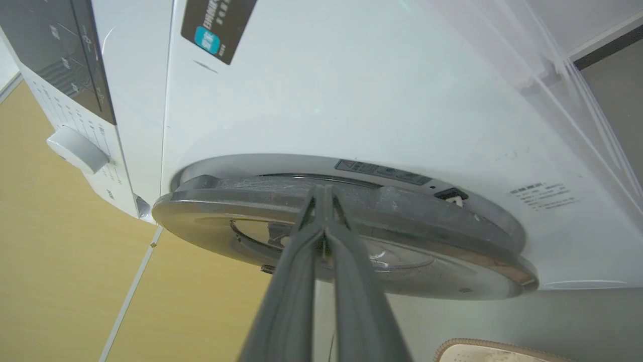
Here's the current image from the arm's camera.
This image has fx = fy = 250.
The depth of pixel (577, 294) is 17.1 in.
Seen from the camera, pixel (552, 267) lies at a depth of 11.2 in.
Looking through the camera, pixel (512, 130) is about 4.9 in away.
